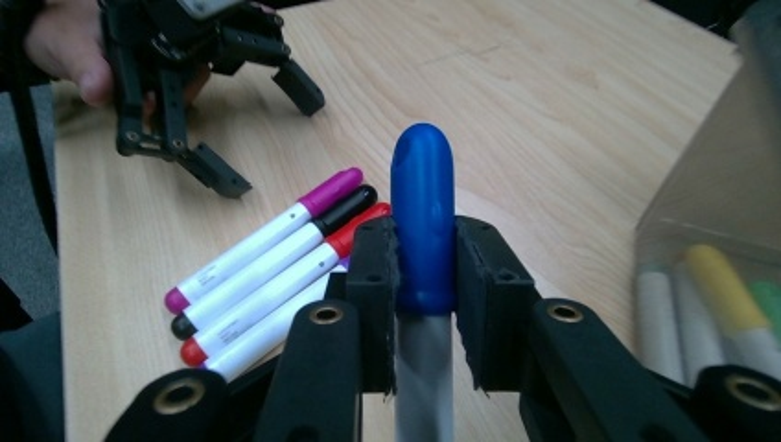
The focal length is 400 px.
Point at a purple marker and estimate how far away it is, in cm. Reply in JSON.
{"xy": [339, 185], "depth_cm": 24.9}
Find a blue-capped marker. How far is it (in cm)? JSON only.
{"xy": [420, 168], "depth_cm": 10.9}
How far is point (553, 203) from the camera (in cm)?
26.6
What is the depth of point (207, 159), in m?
0.232
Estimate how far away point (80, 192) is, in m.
0.260
